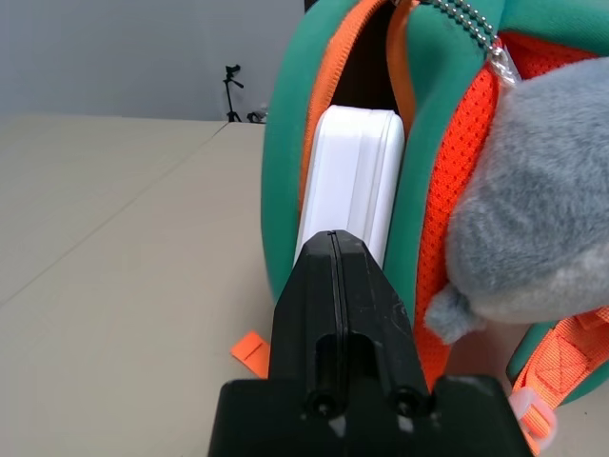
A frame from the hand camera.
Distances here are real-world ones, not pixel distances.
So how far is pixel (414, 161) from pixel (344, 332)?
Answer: Approximately 3.0 inches
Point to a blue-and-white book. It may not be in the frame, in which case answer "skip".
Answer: skip
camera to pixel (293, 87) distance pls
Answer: Approximately 5.9 inches
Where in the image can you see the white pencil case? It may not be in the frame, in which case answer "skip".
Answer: (349, 181)
